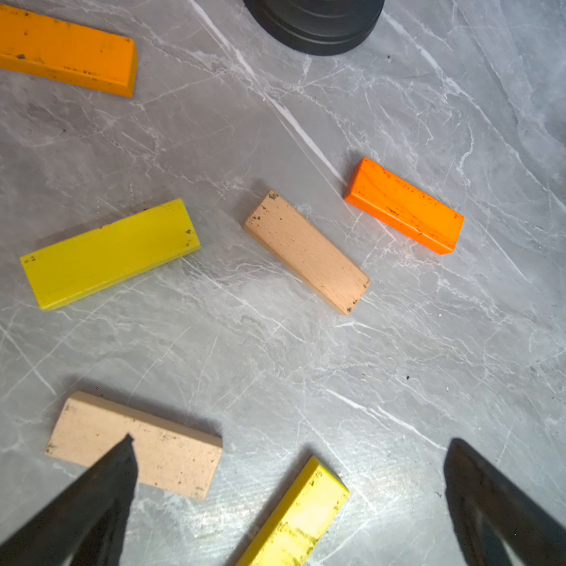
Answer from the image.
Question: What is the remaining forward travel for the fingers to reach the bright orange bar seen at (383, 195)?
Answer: 16.2 centimetres along the approach axis.

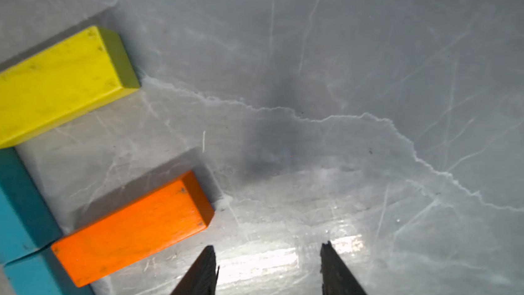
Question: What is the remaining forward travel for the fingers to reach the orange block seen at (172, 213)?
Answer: 2.0 centimetres along the approach axis.

